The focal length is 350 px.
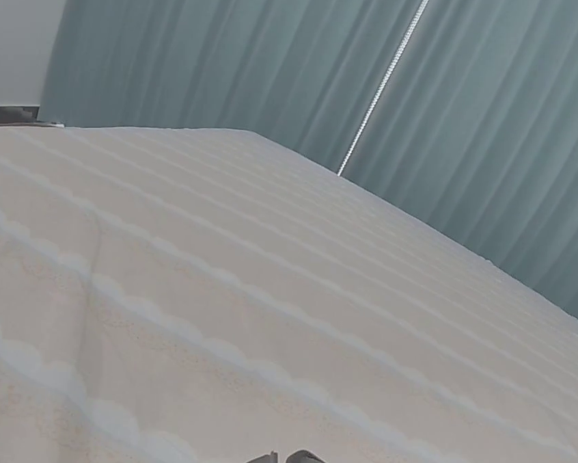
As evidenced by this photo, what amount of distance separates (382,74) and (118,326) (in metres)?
1.387

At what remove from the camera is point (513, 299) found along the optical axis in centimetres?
73.9

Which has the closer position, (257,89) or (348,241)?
(348,241)

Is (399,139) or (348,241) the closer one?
(348,241)

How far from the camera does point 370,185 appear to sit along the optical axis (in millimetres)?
1417

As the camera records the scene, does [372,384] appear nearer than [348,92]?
Yes

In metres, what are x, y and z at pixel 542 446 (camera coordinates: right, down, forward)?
(0.234, 0.188, 0.243)

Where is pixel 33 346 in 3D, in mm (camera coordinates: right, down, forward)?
(-125, 52, 144)

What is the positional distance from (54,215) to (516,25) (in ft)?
5.131

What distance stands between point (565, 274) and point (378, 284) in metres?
1.412

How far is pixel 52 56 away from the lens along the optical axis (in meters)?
1.631

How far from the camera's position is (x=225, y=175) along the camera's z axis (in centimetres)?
56.8

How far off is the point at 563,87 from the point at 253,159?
124.6 centimetres

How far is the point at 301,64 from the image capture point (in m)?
1.384

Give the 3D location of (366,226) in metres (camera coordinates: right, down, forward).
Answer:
(0.147, -0.010, 0.672)

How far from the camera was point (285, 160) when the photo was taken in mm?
962

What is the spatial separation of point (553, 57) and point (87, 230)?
1.595 m

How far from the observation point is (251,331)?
0.760 feet

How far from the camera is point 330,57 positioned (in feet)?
4.430

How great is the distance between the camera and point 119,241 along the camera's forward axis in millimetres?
263

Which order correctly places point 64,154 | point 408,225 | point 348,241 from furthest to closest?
point 408,225 > point 348,241 > point 64,154

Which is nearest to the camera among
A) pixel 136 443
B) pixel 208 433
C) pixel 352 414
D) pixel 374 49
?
pixel 136 443

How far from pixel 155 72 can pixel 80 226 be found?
60.96 inches
